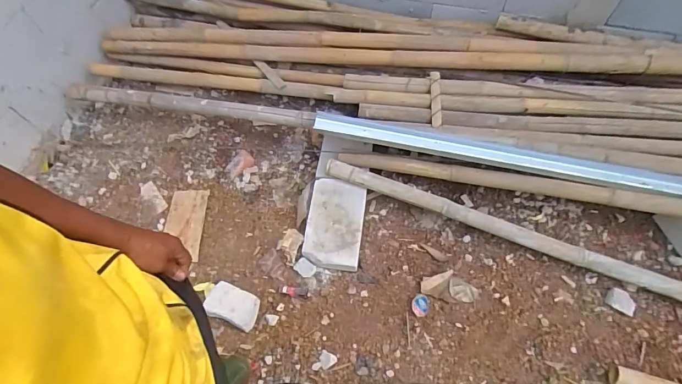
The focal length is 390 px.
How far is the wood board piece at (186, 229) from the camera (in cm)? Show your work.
Edges: (205, 190), (193, 262)
Physical size: about 28.4 cm
Size in the image = sqrt((205 - 193)^2 + (262 - 190)^2) = 73 px
Depth = focal length * physical size / size in the image = 390 * 28.4 / 73 = 151.7 cm
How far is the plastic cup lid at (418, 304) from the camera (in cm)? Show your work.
Edges: (419, 293), (419, 317)
Physical size: about 8.0 cm
Size in the image = 317 - 293 = 24 px
Depth = focal length * physical size / size in the image = 390 * 8.0 / 24 = 130.0 cm
